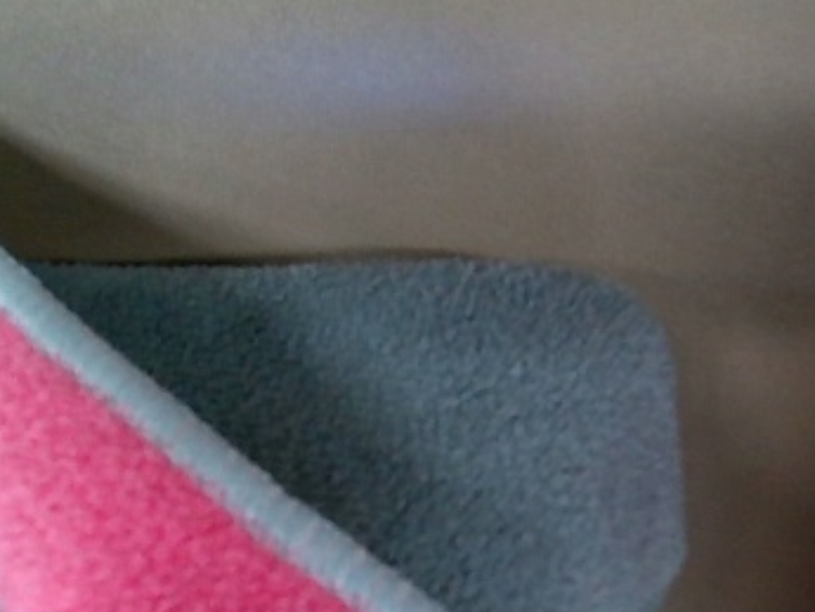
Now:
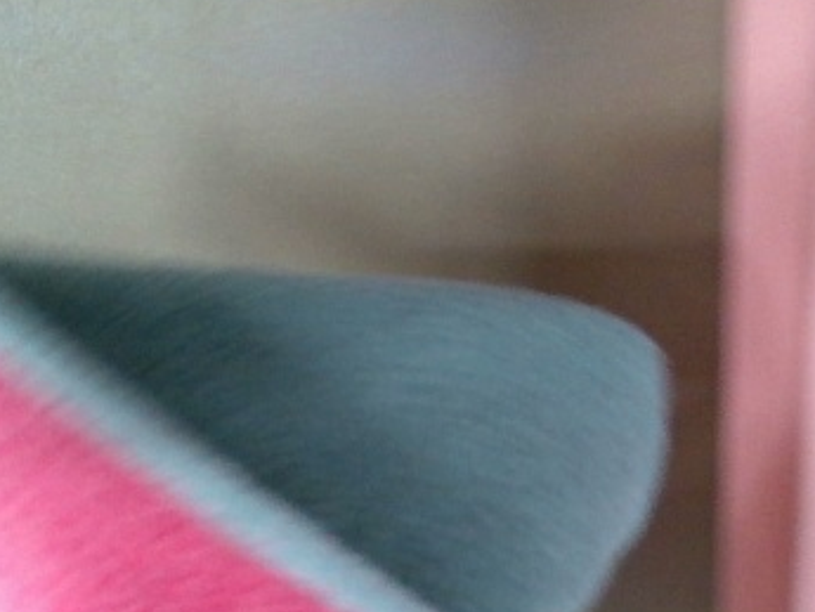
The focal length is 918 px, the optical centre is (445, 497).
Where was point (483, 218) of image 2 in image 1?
out of view
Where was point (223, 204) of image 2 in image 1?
[490, 23]
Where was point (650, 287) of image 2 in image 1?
out of view
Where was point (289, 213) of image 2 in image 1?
[595, 62]
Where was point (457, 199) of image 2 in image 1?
out of view
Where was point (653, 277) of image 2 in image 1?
out of view
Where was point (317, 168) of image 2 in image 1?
out of view
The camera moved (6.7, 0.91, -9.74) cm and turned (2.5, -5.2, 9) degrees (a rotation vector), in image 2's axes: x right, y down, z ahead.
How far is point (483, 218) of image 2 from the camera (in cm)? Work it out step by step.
Match in image 1: out of view, so can't triangulate
Depth ≈ 23.9 cm
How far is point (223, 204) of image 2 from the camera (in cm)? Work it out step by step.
Match in image 1: (490, 23)
Lens distortion: small
Corrected for the turn = (490, 23) rotated by (-2.5, 5.2, -9) degrees = (501, 63)
Parallax in x = 501 - 223 = 278 px
Pixels from centre = 501 - 445 = 56 px
Depth = (focal length * move right - pixels from centre * move ahead) / parallax = (918 * 6.7 - 56 * (-9.74)) / 278 = (6150.6 - (-545.44)) / 278 = 6696.04 / 278 = 24.1 cm
